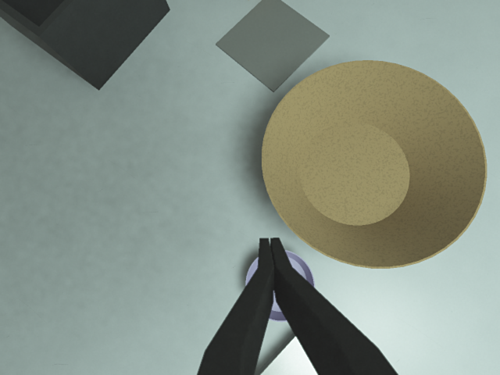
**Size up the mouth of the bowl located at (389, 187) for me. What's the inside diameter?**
17.9 cm

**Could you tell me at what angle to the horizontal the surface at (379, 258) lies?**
54°

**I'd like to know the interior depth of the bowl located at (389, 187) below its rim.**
4.9 cm

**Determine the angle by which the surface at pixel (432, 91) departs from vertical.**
35°

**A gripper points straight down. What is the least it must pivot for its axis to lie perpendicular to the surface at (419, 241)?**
54°

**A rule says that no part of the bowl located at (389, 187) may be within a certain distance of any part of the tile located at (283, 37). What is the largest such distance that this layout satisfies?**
5.8 cm

